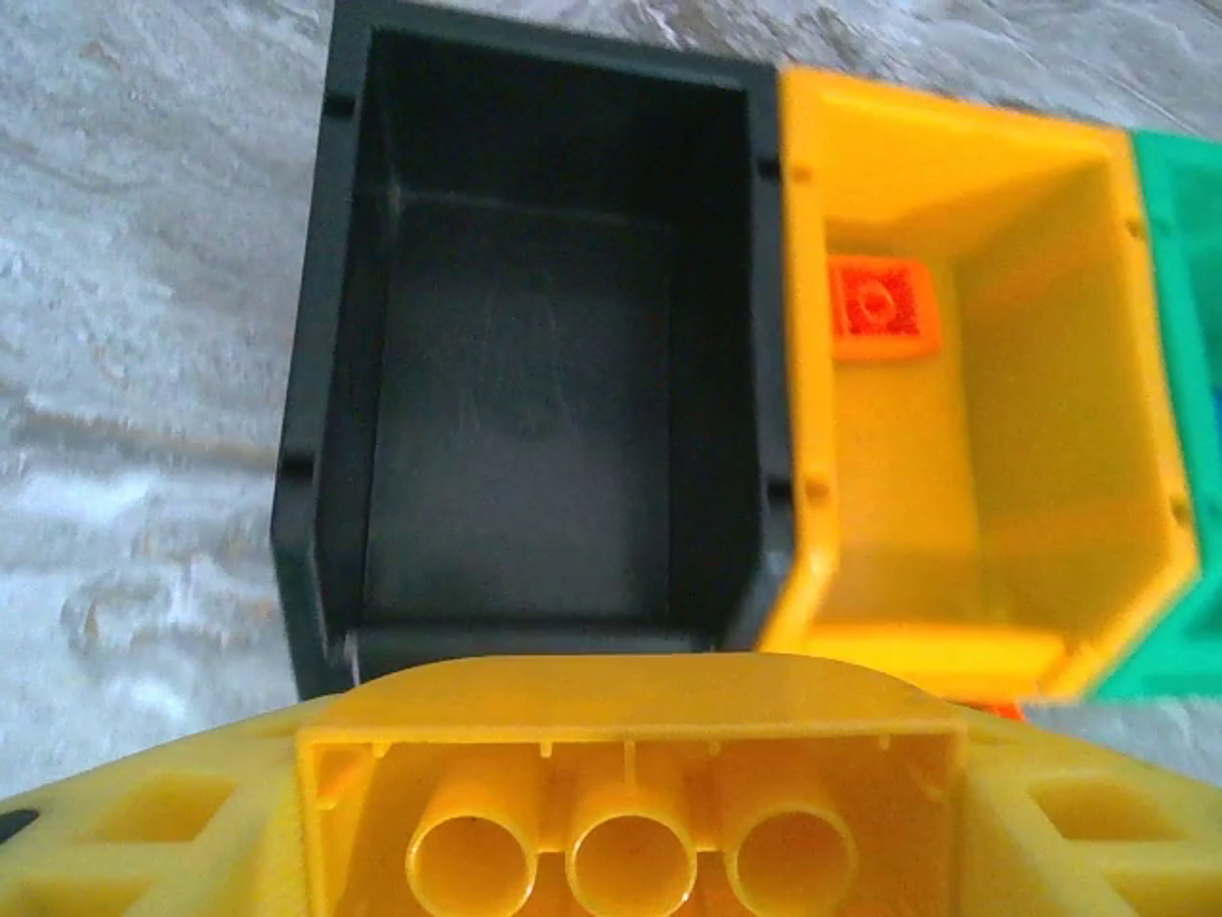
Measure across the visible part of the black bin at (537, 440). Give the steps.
Physical size ≈ 11.7 cm
Edges: (294, 348), (781, 348)
Size in the image = 781 − 294 = 487 px
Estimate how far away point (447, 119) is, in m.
0.222
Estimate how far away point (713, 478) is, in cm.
21.7
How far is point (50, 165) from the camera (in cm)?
23.9
